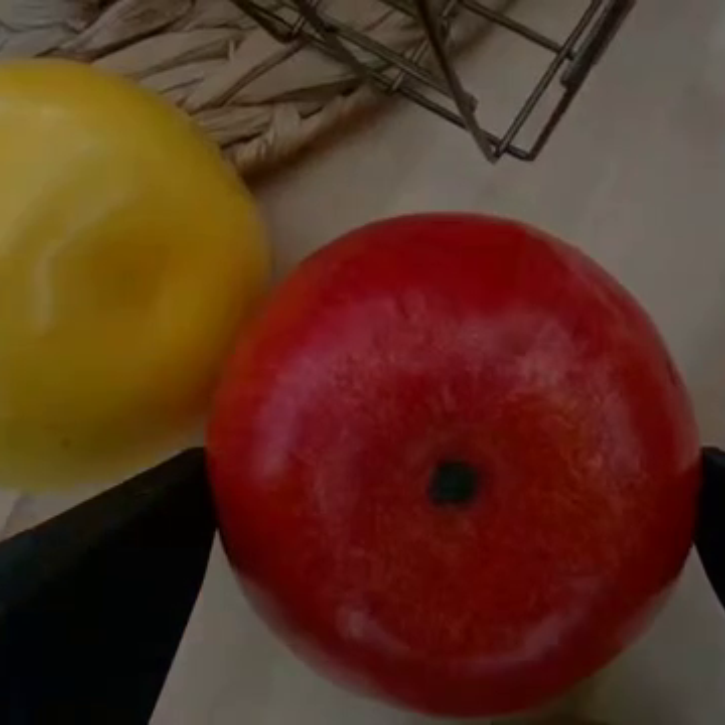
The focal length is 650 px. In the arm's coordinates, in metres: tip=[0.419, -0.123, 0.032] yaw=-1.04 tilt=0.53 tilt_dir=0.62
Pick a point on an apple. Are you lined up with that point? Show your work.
Apple: pixel (452, 464)
Spot straight below the gripper: (461, 482)
Offset right in the picture ≈ -0.002 m
Offset up in the picture ≈ 0.002 m
Picture right, in the arm's axes = (cos(yaw), sin(yaw)) = (cos(-1.04), sin(-1.04)) = (0.506, -0.862)
Picture up, in the arm's axes = (-sin(yaw), cos(yaw)) = (0.862, 0.506)
Move = offset right × picture right + offset up × picture up = -0.002 × (0.506, -0.862) + 0.002 × (0.862, 0.506) = (0.001, 0.003) m
New position = tip + move = (0.419, -0.123) + (0.001, 0.003) = (0.420, -0.120) m
Distance to move = √(0.001² + 0.003²) = 0.003 m
Lined up (within 0.02 m)? 0.003 < 0.02, so yes
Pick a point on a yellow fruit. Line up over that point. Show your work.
Yellow fruit: pixel (35, 262)
Spot straight below the gripper: (461, 482)
Offset right in the picture ≈ -0.065 m
Offset up in the picture ≈ 0.034 m
Picture right, in the arm's axes = (cos(yaw), sin(yaw)) = (cos(-1.04), sin(-1.04)) = (0.506, -0.862)
Picture up, in the arm's axes = (-sin(yaw), cos(yaw)) = (0.862, 0.506)
Move = offset right × picture right + offset up × picture up = -0.065 × (0.506, -0.862) + 0.034 × (0.862, 0.506) = (-0.004, 0.073) m
New position = tip + move = (0.419, -0.123) + (-0.004, 0.073) = (0.415, -0.050) m
Distance to move = √((-0.004)² + 0.073²) = 0.073 m
Lined up before the move (within 0.02 m)? 0.073 ≥ 0.02, so no
